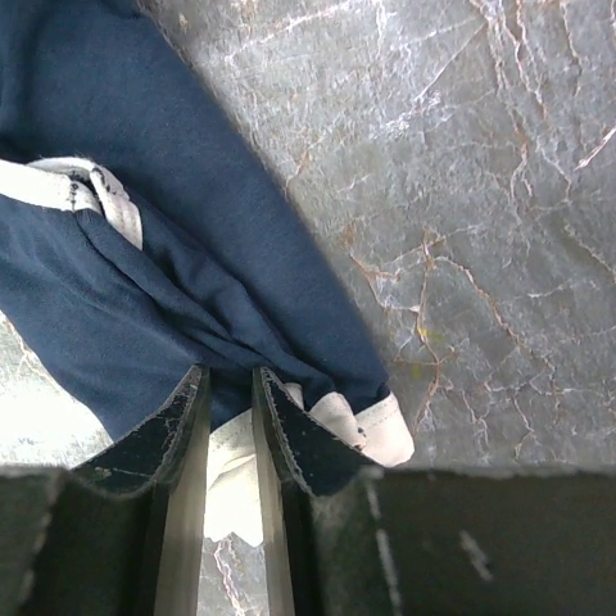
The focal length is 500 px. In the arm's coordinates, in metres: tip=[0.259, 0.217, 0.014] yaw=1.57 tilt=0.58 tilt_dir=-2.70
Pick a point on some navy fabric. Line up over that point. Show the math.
Navy fabric: at (231, 289)
Spot straight below the gripper: (232, 379)
Offset right in the picture ~ 0.001 m
Offset up in the picture ~ 0.029 m
Picture right, in the arm's axes = (cos(yaw), sin(yaw)) = (cos(1.57), sin(1.57)) = (0.001, 1.000)
Picture up, in the arm's axes = (-sin(yaw), cos(yaw)) = (-1.000, 0.001)
Move = offset right * picture right + offset up * picture up = 0.001 * (0.001, 1.000) + 0.029 * (-1.000, 0.001) = (-0.029, 0.001) m
New position = tip + move = (0.259, 0.217) + (-0.029, 0.001) = (0.230, 0.218) m
Distance to move = sqrt((-0.029)**2 + 0.001**2) = 0.029 m
Lined up already (within 0.02 m)? 0.029 >= 0.02, so no
